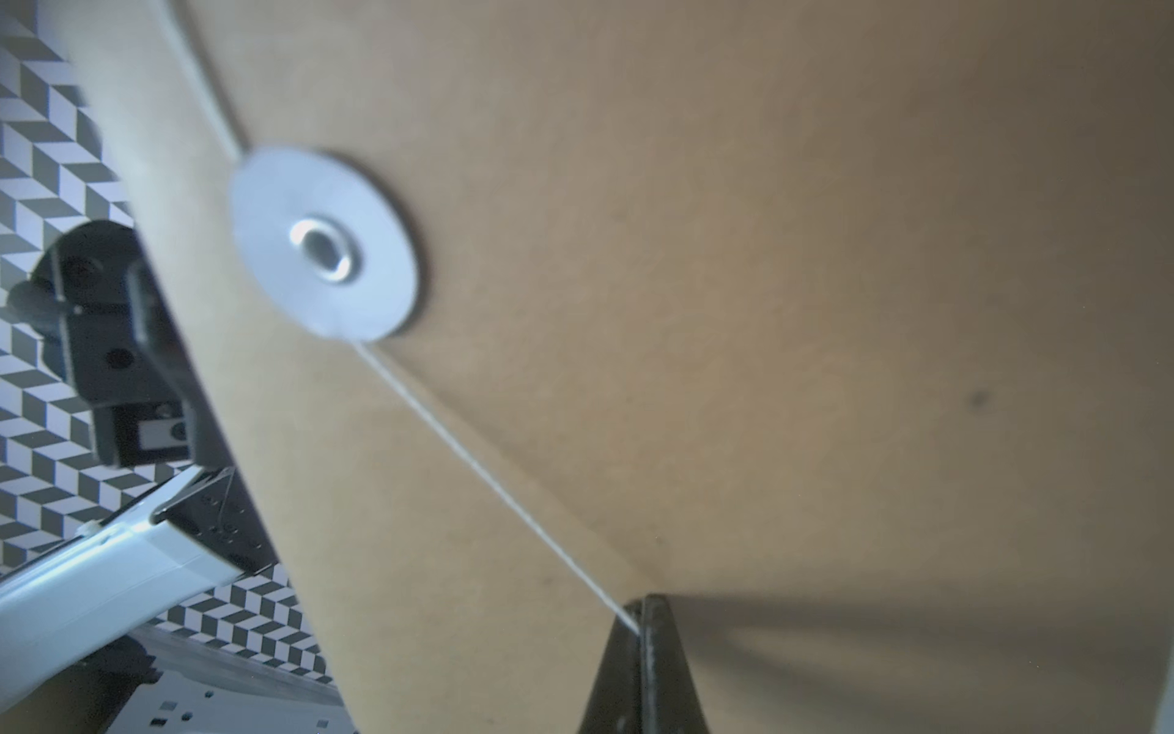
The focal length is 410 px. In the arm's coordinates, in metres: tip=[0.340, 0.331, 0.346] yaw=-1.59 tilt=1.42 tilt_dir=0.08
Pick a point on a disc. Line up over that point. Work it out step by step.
Disc: pixel (324, 245)
Going straight down, the gripper lands at: (633, 618)
Error right in the picture ≈ -0.001 m
Error up in the picture ≈ 0.017 m
Picture right, in the arm's axes = (cos(yaw), sin(yaw)) = (cos(-1.59), sin(-1.59)) = (-0.019, -1.000)
Picture up, in the arm's axes = (-sin(yaw), cos(yaw)) = (1.000, -0.019)
Move = error right × picture right + error up × picture up = -0.001 × (-0.019, -1.000) + 0.017 × (1.000, -0.019) = (0.017, 0.001) m
Goal = tip + move = (0.340, 0.331) + (0.017, 0.001) = (0.357, 0.332) m
Distance to move = √(0.017² + 0.001²) = 0.017 m
Lined up before the move (within 0.02 m)? 0.017 < 0.02, so yes
